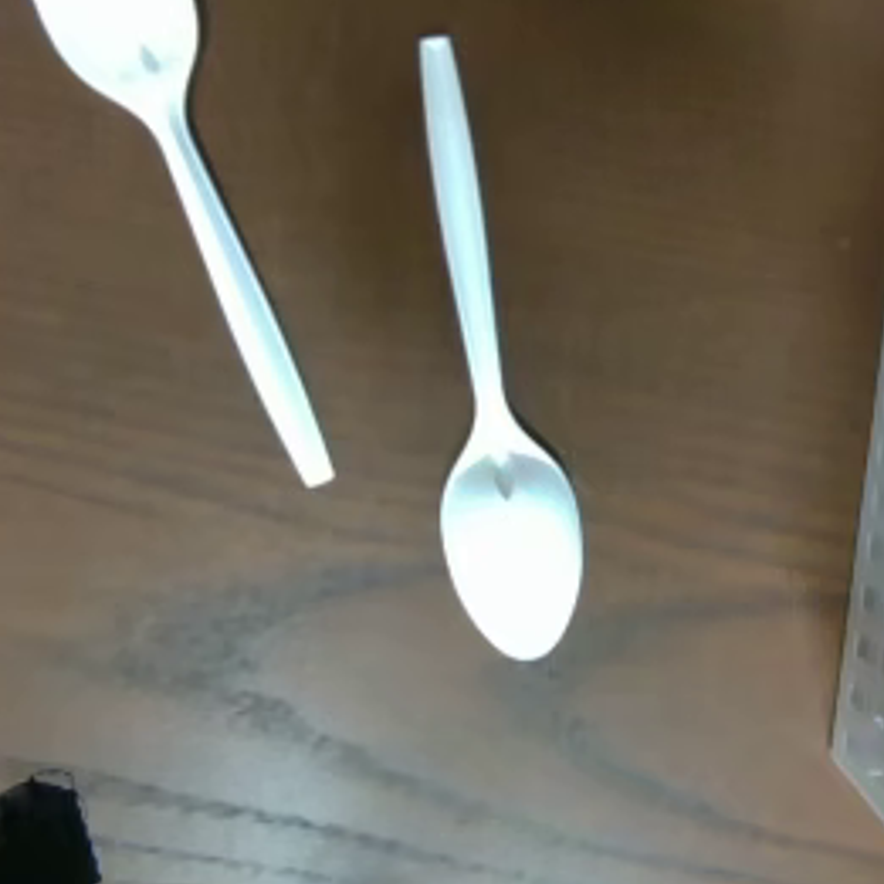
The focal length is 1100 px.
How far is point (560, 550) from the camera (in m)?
0.302
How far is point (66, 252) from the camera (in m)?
0.285
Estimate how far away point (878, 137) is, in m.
0.311
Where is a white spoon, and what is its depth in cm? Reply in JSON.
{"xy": [516, 553], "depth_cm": 30.1}
